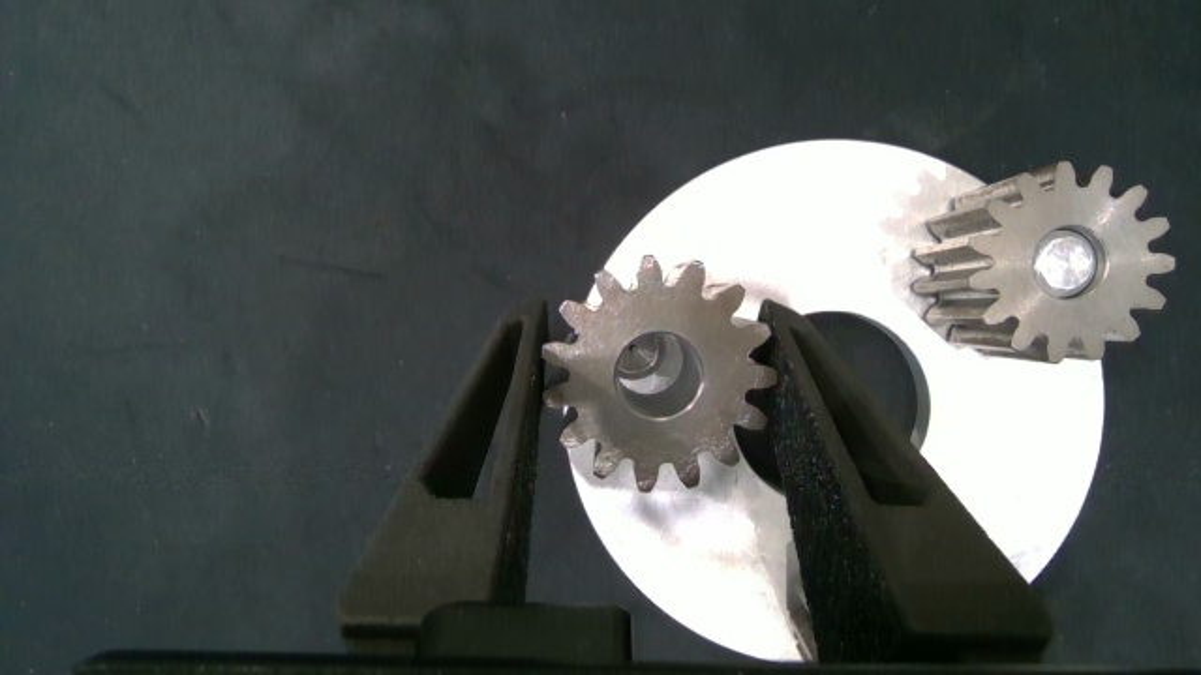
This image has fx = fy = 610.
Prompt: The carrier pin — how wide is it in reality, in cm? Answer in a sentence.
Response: The width across the carrier pin works out to 1.3 cm.

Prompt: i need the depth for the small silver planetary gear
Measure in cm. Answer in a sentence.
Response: In camera coordinates, the small silver planetary gear has a depth of 11.7 cm.

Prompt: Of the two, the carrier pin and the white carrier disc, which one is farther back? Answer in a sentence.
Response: From the camera's viewpoint, the farther of the carrier pin and the white carrier disc is the white carrier disc.

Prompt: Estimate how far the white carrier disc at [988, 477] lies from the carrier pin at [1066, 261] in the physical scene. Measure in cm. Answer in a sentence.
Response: The white carrier disc lies at a distance from the carrier pin of about 5.8 cm.

